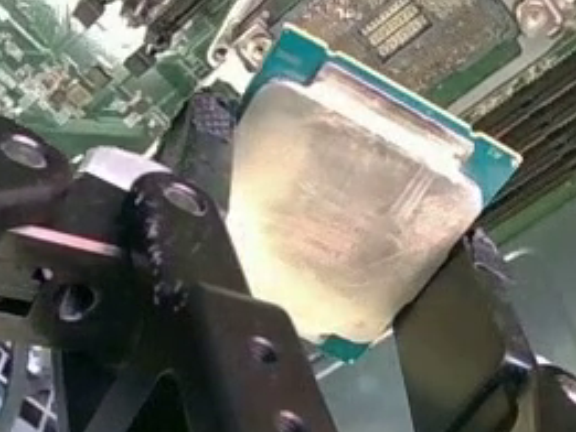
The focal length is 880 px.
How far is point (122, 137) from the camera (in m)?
0.296
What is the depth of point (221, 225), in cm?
11.2
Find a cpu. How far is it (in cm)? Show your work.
Location: (363, 177)
Opposite edges: (232, 141), (441, 265)
Size in pixels = √((441 − 232)² + (265 − 141)²) = 243 px
Real size ≈ 4.1 cm
Distance from the camera = focal length × real size / size in pixels = 880 × 4.1 / 243 = 14.8 cm
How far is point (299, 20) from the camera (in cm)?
26.8
